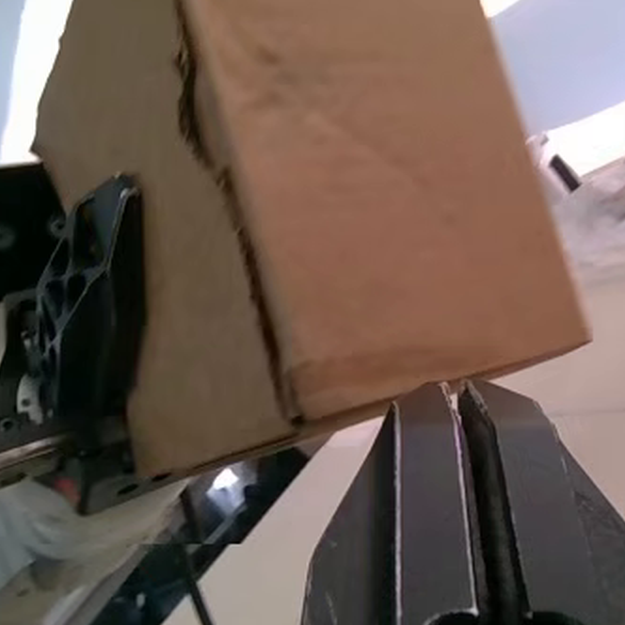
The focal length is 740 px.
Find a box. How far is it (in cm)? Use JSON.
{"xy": [285, 64], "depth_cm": 11.8}
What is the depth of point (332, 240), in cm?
11.2
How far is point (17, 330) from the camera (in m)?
0.20
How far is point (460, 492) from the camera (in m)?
0.07
